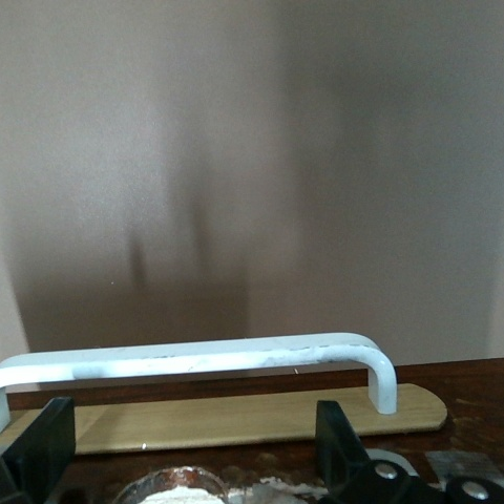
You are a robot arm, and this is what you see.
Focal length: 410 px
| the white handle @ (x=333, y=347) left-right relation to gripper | right |
